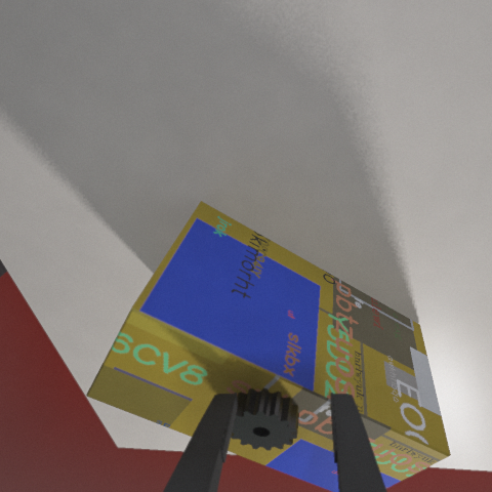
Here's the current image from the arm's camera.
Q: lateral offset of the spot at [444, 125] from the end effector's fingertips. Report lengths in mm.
68 to the right
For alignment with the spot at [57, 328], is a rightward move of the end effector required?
No.
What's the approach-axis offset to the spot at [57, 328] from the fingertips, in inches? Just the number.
4.2
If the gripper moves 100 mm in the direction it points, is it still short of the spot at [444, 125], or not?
No.
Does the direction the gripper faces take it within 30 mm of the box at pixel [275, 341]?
Yes.
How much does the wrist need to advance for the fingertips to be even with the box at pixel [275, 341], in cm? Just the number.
1.8
